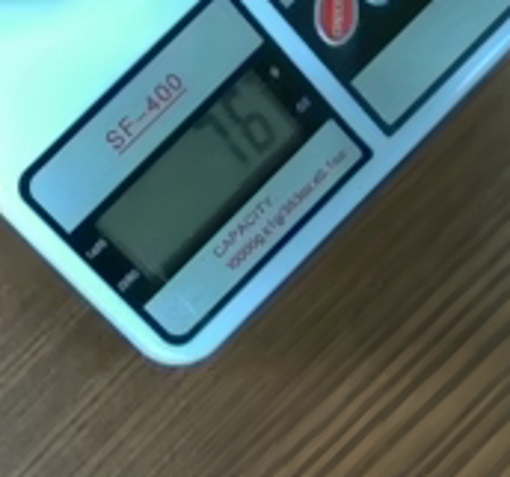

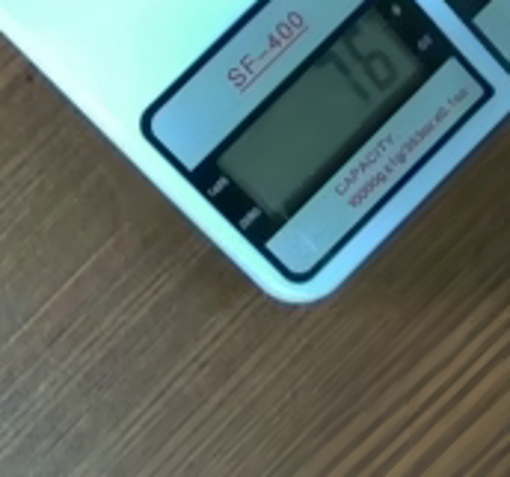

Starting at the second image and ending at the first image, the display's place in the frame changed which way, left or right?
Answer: left
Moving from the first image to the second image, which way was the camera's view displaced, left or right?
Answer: left
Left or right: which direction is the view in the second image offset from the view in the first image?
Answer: left
